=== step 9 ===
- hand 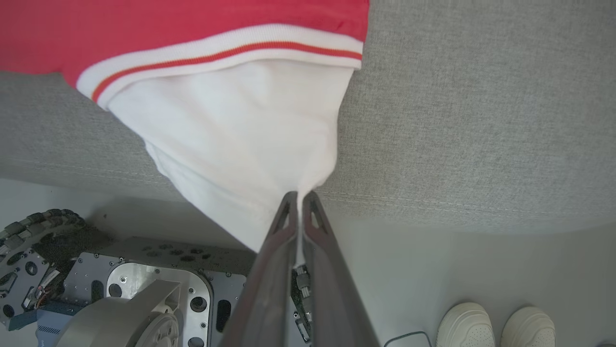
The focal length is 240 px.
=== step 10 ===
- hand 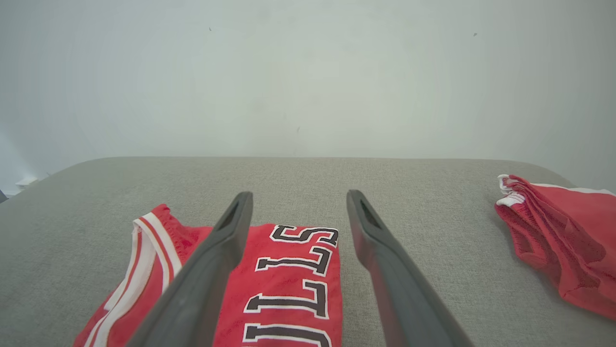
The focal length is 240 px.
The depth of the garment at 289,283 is 7.1in.
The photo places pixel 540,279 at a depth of 8.3in.
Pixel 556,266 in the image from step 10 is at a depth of 7.6in.
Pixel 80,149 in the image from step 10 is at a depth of 29.8in.
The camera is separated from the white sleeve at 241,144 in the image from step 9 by 5.3in.
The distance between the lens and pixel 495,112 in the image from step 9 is 6.0in.
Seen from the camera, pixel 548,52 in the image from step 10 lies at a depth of 18.1in.
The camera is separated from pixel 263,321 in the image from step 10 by 6.4in.
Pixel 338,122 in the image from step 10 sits 23.6in from the camera.
